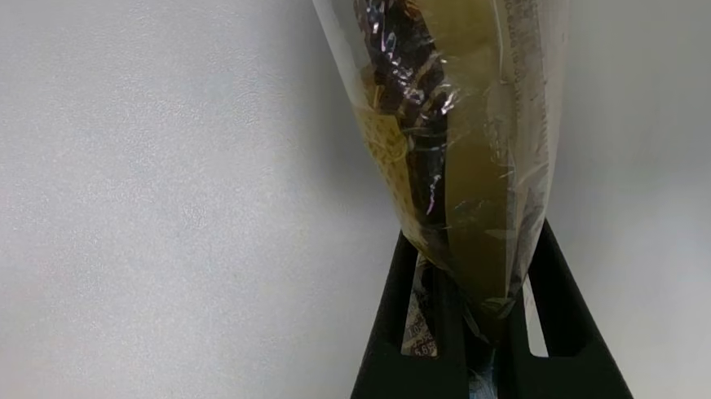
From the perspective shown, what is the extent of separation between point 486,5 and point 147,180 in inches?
3.90

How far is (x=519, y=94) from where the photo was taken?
0.074m

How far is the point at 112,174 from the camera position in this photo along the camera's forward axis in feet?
0.453

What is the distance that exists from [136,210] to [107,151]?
1.7 cm

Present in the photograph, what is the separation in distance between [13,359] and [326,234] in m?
0.108

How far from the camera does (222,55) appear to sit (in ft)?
0.398

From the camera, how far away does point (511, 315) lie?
86 millimetres

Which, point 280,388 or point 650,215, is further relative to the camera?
point 280,388

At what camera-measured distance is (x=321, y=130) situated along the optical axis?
12.6 cm

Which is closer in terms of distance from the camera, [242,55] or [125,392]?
[242,55]

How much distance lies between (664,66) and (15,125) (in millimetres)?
151

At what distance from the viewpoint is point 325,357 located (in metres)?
0.159

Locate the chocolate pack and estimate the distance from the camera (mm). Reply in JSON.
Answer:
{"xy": [448, 104], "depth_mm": 74}

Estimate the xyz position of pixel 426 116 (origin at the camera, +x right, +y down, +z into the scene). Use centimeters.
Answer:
(1.0, -1.2, 7.6)

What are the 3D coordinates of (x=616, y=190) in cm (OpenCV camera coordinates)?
(6.5, -0.2, 12.6)

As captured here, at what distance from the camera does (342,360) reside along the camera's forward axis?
15.9cm

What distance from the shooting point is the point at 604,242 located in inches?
5.22

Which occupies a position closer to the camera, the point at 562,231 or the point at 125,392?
the point at 562,231
